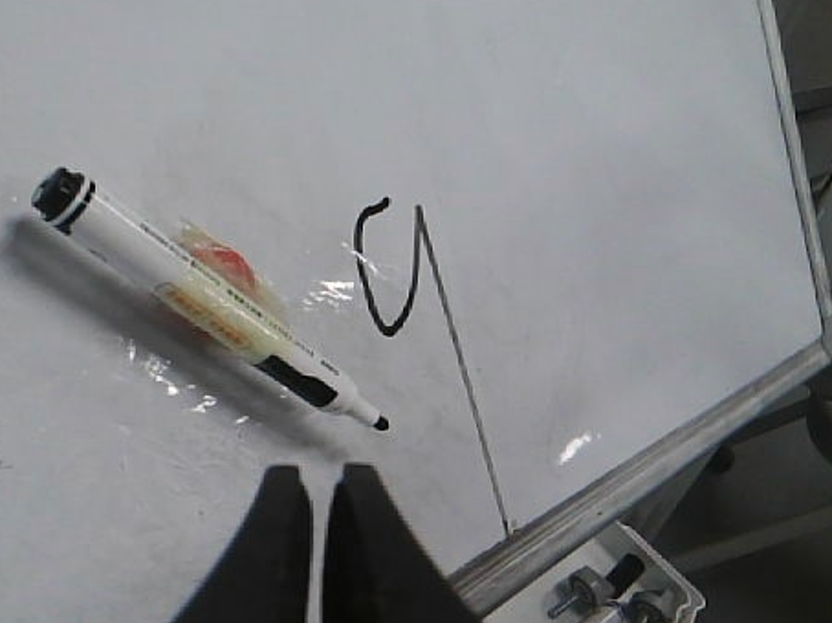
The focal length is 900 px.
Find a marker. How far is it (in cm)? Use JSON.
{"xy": [70, 200], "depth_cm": 23.5}
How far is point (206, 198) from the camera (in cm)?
28.9
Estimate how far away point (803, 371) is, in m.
0.60
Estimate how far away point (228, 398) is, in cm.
28.8
